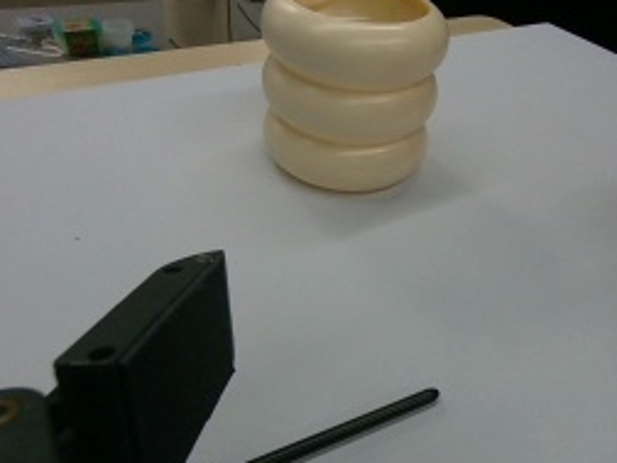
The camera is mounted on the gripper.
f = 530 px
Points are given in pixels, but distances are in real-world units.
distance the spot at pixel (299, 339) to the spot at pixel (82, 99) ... 25 cm.
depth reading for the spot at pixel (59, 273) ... 25 cm.
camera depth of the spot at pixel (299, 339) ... 23 cm.
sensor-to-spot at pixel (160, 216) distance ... 29 cm.
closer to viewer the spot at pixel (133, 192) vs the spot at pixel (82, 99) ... The spot at pixel (133, 192).
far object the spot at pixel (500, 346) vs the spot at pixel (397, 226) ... The spot at pixel (397, 226).
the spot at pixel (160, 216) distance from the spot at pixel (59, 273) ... 6 cm.
